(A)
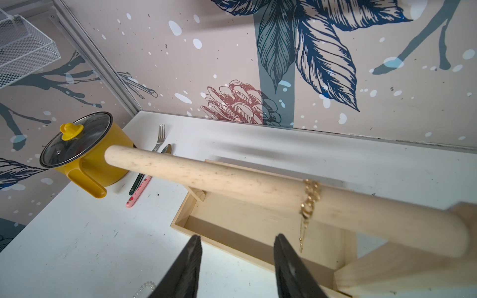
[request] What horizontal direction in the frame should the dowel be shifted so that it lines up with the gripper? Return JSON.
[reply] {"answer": "left"}
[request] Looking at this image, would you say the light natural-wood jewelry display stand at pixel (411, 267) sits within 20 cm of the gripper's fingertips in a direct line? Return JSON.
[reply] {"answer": true}
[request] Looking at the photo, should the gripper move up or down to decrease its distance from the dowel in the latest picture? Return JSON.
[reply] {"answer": "up"}
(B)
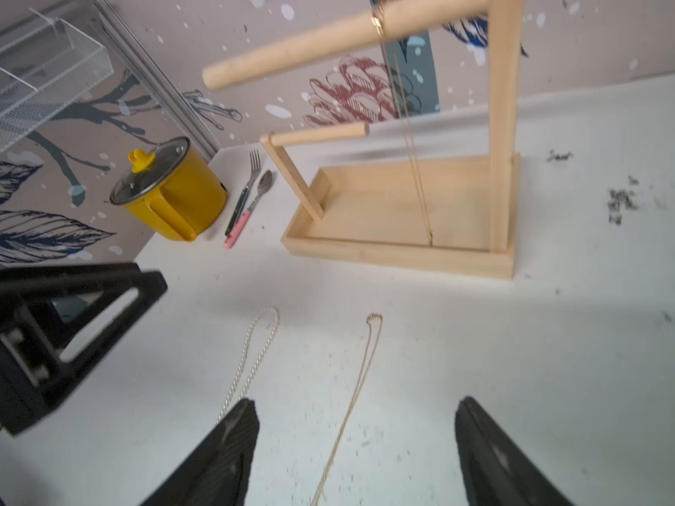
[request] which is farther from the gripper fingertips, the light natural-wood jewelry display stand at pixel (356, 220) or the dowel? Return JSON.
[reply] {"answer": "light natural-wood jewelry display stand"}
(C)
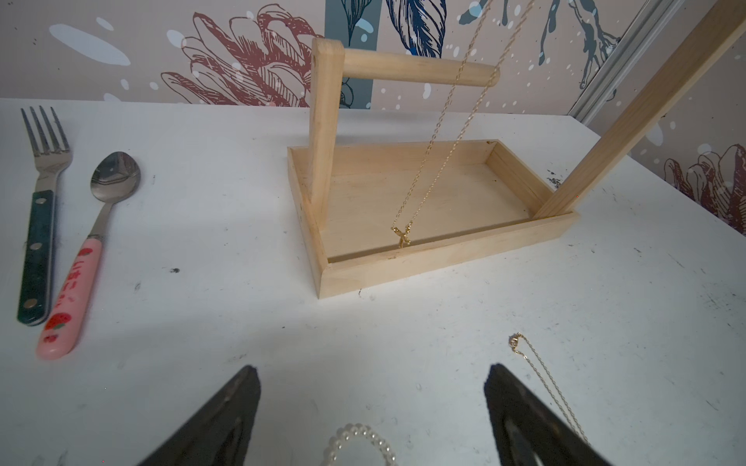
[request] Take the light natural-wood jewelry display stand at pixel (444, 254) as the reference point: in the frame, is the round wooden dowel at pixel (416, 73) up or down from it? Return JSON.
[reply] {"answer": "up"}
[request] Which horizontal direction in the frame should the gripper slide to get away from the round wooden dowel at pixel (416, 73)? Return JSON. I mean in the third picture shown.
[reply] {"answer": "left"}
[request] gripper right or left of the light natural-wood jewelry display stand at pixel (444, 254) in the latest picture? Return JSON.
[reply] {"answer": "left"}
